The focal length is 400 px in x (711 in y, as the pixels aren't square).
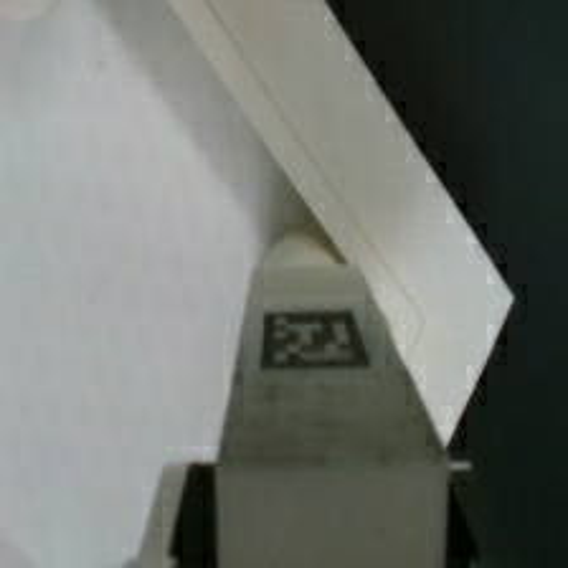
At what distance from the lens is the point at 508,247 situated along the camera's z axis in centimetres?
14.9

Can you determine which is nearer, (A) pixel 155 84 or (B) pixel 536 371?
(A) pixel 155 84

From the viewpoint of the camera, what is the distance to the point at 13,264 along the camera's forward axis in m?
0.14

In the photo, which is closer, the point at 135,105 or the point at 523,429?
the point at 135,105

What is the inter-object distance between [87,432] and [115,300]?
0.097ft

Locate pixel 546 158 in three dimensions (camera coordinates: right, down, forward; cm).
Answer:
(9.4, -2.5, 14.6)

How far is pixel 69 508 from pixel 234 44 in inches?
4.42

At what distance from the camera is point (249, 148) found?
13.7 centimetres

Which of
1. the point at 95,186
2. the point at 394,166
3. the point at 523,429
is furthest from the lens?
the point at 523,429

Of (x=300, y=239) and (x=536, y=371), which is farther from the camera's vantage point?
(x=536, y=371)

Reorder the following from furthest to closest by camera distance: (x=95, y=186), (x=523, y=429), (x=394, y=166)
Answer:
(x=523, y=429) → (x=95, y=186) → (x=394, y=166)

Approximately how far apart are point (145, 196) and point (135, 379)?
3.7 centimetres

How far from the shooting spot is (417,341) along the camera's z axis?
4.75 inches

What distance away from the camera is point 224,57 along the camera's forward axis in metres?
0.11

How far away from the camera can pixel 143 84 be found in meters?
0.13

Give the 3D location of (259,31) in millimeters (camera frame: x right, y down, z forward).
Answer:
(-8, -38, 109)

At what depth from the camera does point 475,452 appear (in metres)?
0.16

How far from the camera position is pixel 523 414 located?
0.512ft

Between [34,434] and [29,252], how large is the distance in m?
0.04

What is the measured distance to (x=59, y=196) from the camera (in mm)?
135

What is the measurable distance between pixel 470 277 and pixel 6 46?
15.1 centimetres

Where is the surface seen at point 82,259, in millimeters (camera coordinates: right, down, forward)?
(-70, -4, 138)
